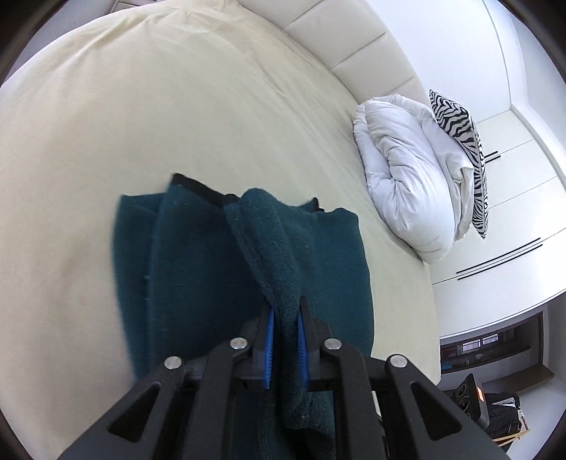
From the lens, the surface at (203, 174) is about 18.5 cm away.
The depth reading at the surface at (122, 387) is 8.4 cm.
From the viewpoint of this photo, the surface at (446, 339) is 138.6 cm away.
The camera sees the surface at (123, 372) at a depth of 8.9 cm.
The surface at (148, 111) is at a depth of 15.2 cm.
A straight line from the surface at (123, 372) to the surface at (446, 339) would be 216.2 cm long.
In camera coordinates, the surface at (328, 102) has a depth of 69.7 cm.
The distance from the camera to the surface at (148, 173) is 14.3 cm.
